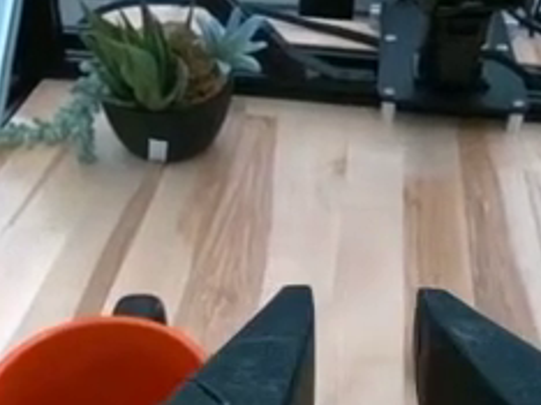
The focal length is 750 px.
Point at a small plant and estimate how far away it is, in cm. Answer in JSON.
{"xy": [160, 68], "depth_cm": 50.9}
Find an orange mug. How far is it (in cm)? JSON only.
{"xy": [84, 380], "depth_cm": 29.2}
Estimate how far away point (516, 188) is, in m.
0.56
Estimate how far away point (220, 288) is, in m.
0.46
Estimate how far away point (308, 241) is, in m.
0.50
